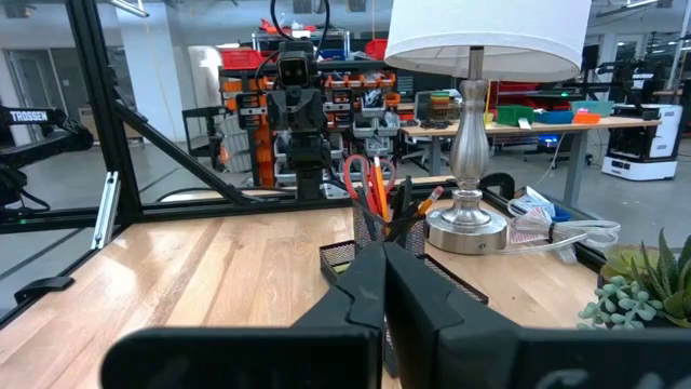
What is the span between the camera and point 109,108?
2.002ft

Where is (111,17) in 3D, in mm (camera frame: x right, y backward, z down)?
(-3111, -4537, -2345)

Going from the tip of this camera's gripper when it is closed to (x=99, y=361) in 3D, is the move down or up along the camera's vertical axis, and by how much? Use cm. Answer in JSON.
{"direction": "down", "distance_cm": 14.2}

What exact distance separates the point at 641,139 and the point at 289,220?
13.582 ft

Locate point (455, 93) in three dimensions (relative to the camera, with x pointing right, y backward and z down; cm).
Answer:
(93.7, -300.0, -88.2)

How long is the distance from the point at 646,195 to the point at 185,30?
18.124 ft

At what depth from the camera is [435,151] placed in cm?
269.6

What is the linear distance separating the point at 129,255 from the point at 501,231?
0.581 meters

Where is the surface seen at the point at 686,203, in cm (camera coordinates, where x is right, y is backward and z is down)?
(278.4, -282.0, 6.9)

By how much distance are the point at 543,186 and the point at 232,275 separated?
337.5cm

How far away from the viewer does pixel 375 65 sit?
2.106 metres

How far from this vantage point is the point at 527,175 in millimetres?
3454

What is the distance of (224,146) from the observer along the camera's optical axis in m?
2.902

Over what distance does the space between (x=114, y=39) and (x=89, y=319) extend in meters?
5.512

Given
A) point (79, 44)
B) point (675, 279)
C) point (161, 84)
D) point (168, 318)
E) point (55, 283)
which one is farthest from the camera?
point (161, 84)

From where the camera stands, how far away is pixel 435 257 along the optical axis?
20.23 inches

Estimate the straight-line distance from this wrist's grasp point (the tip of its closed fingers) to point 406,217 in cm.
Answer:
28.5

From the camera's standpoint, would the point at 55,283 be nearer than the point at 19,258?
Yes

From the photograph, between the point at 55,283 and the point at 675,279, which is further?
the point at 55,283

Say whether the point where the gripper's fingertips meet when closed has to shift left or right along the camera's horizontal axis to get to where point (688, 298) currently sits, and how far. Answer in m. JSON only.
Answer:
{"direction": "right", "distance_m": 0.254}

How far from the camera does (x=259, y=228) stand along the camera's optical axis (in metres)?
0.642

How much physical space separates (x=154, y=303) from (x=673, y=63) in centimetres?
519.8

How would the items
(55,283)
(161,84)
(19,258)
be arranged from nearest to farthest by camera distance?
1. (55,283)
2. (19,258)
3. (161,84)

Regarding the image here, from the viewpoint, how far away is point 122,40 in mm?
4592

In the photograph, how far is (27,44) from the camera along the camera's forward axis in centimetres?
430.2

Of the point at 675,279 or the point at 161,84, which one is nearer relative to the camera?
the point at 675,279

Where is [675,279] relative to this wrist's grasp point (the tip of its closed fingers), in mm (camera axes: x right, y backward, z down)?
(256, -170, 50)
